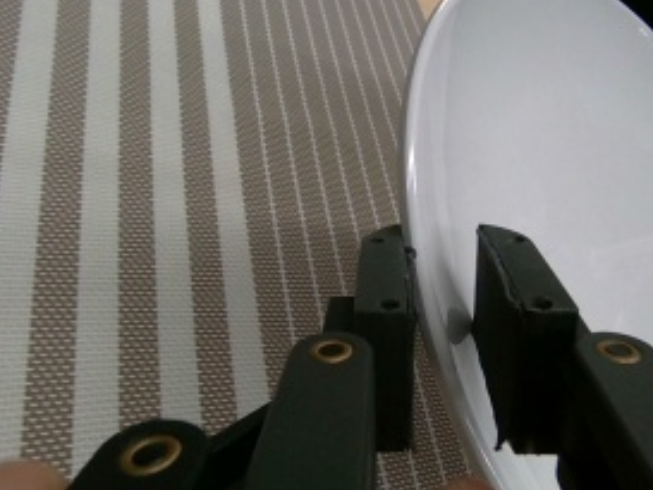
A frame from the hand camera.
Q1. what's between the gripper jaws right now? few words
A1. rim of a white dish

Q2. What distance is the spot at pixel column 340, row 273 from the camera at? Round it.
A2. Depth: 22 centimeters.

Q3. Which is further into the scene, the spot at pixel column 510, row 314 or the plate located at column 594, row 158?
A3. The plate located at column 594, row 158, it's more distant.

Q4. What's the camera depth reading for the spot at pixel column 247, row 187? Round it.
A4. About 22 centimeters from the camera.

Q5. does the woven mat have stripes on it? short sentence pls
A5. Yes, the mat has light stripes on it.

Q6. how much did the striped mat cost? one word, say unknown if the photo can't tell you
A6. Unknown

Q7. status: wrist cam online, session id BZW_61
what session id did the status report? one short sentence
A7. The session id is BZW_61.

